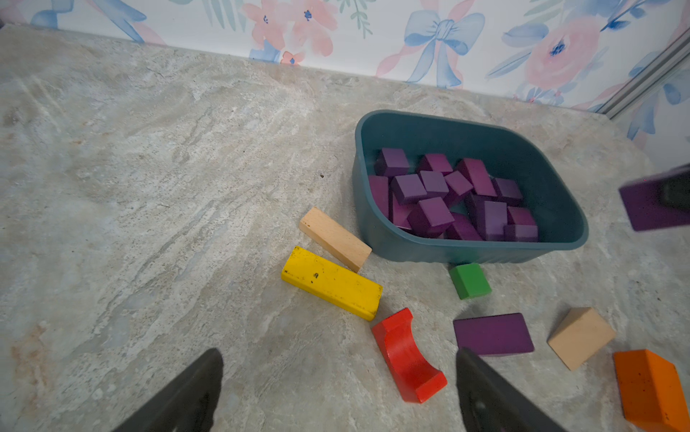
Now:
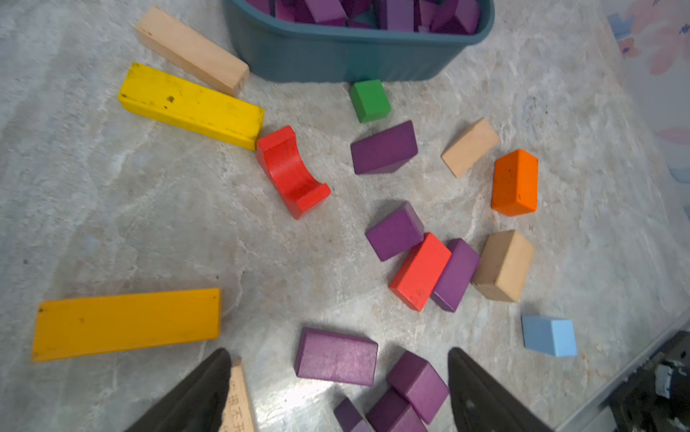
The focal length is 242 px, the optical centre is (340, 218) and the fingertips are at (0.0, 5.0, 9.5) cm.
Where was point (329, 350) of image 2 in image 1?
out of view
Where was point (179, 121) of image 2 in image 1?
[318, 293]
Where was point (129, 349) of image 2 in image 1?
out of view
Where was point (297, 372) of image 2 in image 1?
out of view
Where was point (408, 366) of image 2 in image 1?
out of view
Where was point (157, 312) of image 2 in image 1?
out of view
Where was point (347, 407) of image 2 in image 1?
out of view
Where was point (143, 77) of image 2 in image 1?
[300, 257]
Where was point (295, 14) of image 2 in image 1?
[407, 211]
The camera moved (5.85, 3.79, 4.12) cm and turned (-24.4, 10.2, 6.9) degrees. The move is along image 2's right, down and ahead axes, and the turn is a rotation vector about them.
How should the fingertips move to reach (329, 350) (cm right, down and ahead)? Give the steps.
Same point in image 1: out of view, so can't triangulate
Depth ≈ 17.2 cm
Right of the camera ≈ -0.8 cm
Down from the camera ≈ 8.7 cm
Offset = (right, down, depth) - fingertips = (-0.8, 8.7, 17.2) - (0.0, 5.0, 9.5) = (-0.8, 3.7, 7.7) cm
Between the fingers? no
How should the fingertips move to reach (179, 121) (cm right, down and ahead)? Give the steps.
Same point in image 1: (318, 293)
Lens distortion: small
Without the rotation = (318, 293) rotated by (24.4, -10.2, -6.9) degrees = (278, 193)
Disparity in x = 278 - 179 = 99 px
Pixels from centre = 278 - 340 = -62 px
Depth = (focal length · move right - pixels from centre · move ahead) / disparity = (242 · 5.85 - (-62) · 4.12) / 99 = (1415.7 - (-255.44)) / 99 = 1671.14 / 99 = 16.9 cm
Right of the camera ≈ -11.2 cm
Down from the camera ≈ -6.4 cm
Offset = (right, down, depth) - fingertips = (-11.2, -6.4, 16.9) - (0.0, 5.0, 9.5) = (-11.2, -11.4, 7.4) cm
Between the fingers? no
